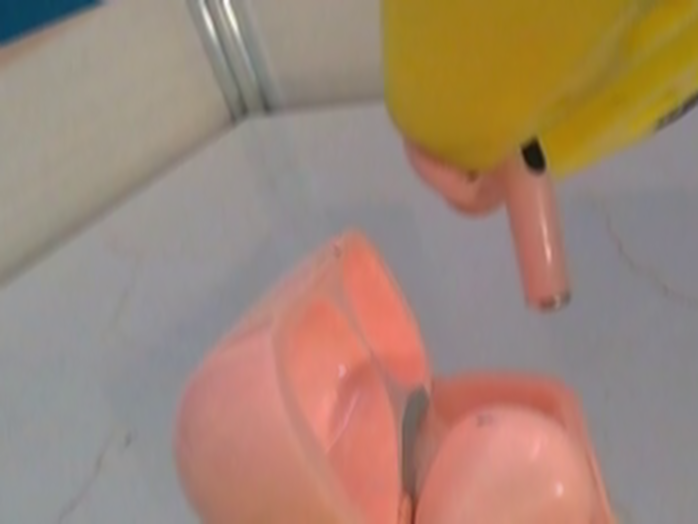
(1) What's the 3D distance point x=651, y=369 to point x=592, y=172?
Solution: 0.19m
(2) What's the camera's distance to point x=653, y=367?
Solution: 0.32m
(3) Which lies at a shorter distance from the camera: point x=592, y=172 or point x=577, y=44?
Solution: point x=577, y=44
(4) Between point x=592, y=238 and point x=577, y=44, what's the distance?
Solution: 0.36m
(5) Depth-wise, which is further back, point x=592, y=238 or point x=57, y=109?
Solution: point x=57, y=109
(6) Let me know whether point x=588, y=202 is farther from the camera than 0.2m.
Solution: yes
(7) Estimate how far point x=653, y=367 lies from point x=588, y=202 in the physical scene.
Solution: 0.16m
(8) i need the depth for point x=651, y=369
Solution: 0.32m
